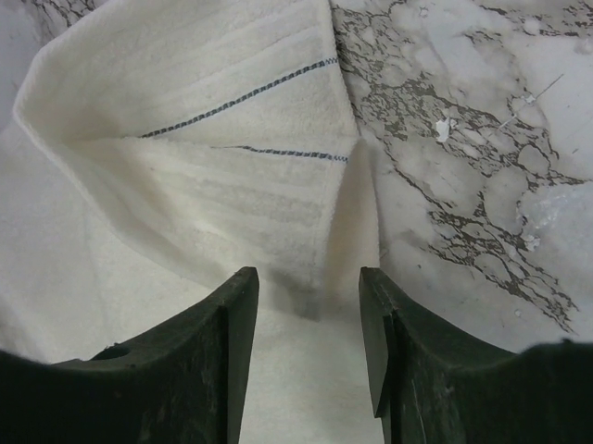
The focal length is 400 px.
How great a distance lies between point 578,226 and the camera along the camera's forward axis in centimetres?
14.0

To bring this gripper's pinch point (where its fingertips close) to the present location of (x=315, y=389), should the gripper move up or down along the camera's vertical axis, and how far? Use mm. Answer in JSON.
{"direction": "down", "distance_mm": 62}

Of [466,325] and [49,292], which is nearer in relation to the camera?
[466,325]

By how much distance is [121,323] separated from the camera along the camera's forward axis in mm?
241

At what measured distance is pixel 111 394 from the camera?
1.96 inches

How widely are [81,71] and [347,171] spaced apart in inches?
4.72

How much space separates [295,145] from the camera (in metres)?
0.17

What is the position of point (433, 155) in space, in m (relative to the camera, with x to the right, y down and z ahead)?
(0.055, -0.027, 0.158)

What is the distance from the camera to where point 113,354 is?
0.07 metres

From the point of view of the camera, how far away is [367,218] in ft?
0.55

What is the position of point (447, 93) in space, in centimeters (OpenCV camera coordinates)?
(5.9, -5.0, 15.2)

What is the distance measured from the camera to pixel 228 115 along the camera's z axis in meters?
0.19

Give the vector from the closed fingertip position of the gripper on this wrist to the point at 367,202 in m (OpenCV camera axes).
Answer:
(0.025, -0.028, 0.019)

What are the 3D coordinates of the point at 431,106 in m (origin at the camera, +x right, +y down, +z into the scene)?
(0.054, -0.046, 0.156)

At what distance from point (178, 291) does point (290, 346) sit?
6.9 centimetres

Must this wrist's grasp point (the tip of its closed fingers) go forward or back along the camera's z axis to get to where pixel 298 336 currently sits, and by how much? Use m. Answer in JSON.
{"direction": "forward", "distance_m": 0.045}

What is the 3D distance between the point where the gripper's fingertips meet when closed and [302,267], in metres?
0.01

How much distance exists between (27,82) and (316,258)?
4.97 inches

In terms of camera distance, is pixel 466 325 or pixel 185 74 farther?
pixel 185 74

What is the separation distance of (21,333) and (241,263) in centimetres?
19.9

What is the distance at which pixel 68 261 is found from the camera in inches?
9.93

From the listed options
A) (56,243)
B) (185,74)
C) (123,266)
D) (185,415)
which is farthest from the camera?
(56,243)

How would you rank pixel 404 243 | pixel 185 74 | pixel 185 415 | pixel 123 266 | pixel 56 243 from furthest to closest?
pixel 56 243 > pixel 123 266 > pixel 185 74 > pixel 404 243 > pixel 185 415

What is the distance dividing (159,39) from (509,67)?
0.502 feet

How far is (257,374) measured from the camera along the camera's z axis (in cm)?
20.7

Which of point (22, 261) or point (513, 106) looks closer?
point (513, 106)

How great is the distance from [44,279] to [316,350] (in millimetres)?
184
